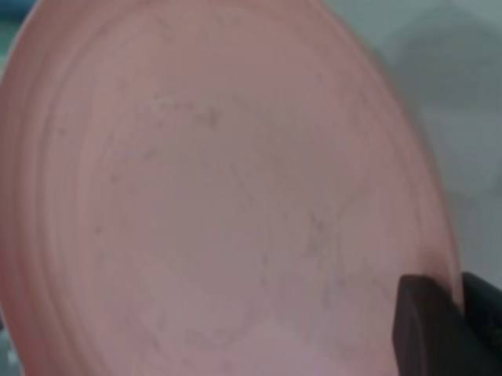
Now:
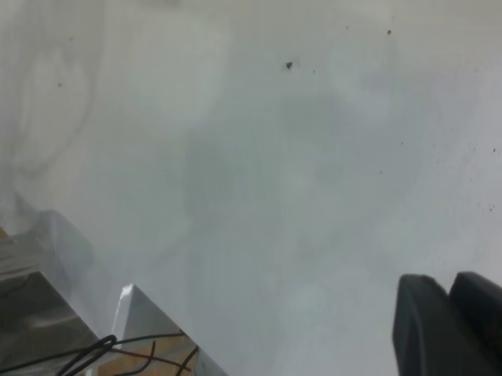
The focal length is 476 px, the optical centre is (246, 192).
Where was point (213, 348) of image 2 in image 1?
out of view
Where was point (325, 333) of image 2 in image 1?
out of view
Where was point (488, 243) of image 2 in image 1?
out of view
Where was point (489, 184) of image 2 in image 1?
hidden
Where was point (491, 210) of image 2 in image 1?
hidden
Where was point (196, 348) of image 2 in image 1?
out of view
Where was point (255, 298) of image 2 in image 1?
out of view
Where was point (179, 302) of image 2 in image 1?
out of view
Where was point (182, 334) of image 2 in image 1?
out of view
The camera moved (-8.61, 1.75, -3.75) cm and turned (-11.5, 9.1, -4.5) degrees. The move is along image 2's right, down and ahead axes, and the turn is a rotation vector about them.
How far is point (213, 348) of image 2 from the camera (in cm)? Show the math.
Same point in image 1: out of view, so can't triangulate
Estimated depth ≈ 38.3 cm
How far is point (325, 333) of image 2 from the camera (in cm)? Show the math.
Same point in image 1: out of view, so can't triangulate
Estimated depth ≈ 31.1 cm
